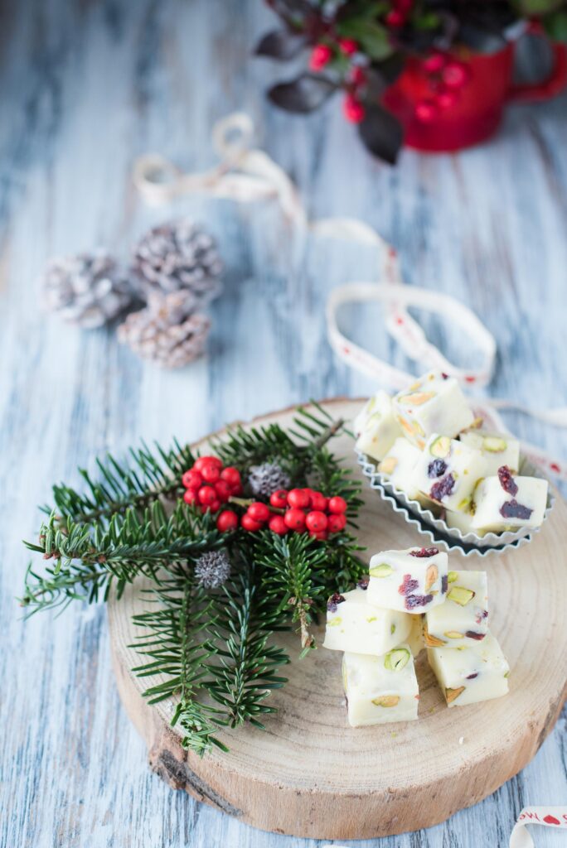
Check the photo: how much farther is the pine cone located at (167, 330) than the surface at (121, 633)?
(A) 37 centimeters (B) 14 centimeters (C) 61 centimeters (D) 22 centimeters

B

Range to the pile of fudge cubes located at (449, 458)?
(A) 32 centimeters (B) 20 centimeters (C) 53 centimeters

C

Could you work out the distance between the surface at (121, 633) and the red berry cluster located at (298, 513)?
(A) 4 centimeters (B) 8 centimeters

B

Using depth, how far is the surface at (498, 173) from the fir branch located at (245, 652)?
(A) 23 centimeters (B) 37 centimeters

B

Estimate the distance between the camera and the red berry cluster located at (298, 513).
(A) 54 centimeters (B) 28 centimeters (C) 105 centimeters

A

